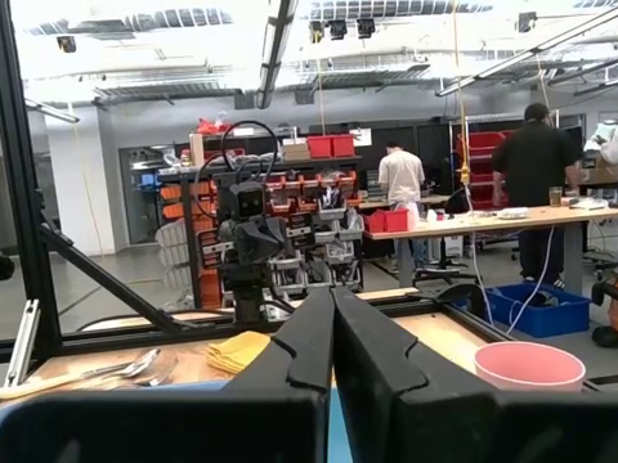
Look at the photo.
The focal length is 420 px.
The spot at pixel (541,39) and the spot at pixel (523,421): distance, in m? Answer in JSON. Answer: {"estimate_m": 5.58}
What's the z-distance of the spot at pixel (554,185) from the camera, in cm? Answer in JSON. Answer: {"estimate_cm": 294}
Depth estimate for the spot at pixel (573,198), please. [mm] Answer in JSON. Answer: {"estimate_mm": 2973}
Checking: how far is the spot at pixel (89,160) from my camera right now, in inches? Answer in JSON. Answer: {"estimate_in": 185}
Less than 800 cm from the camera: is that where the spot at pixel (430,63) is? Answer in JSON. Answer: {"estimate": true}
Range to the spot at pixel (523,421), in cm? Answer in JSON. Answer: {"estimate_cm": 3}
